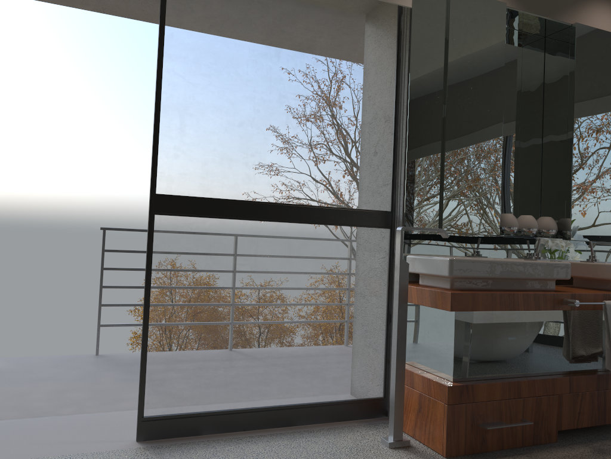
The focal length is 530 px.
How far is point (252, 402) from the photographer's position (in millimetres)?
6704

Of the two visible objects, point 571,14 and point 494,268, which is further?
point 571,14

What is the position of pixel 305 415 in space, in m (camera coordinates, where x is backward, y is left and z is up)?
(-2.60, 0.00, -0.94)

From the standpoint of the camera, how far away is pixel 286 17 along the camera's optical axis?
799 centimetres

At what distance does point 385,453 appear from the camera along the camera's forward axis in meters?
2.29

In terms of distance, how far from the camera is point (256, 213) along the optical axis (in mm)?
2528

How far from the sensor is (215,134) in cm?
493

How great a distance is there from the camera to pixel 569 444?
2499 mm

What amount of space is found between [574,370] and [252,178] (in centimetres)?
308

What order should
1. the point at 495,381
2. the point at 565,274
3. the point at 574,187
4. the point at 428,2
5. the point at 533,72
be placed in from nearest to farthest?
the point at 495,381 < the point at 565,274 < the point at 428,2 < the point at 574,187 < the point at 533,72

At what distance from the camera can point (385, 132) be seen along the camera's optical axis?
7189 millimetres

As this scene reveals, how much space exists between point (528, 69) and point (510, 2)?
493mm

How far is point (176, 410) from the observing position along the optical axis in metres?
6.77

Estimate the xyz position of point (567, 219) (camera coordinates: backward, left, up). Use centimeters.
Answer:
(-322, -159, 3)

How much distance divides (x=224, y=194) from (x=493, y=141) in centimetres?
260

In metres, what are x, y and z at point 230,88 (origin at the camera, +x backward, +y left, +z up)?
(-4.96, 0.71, 1.27)

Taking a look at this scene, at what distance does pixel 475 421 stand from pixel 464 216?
3.52 feet

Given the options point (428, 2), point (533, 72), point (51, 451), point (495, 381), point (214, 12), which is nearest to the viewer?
point (51, 451)

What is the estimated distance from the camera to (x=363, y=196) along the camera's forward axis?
7.33 meters

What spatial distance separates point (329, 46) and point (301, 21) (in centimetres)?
61

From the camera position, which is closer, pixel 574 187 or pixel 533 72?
pixel 574 187

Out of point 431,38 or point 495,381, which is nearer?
point 495,381

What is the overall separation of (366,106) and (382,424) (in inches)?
213
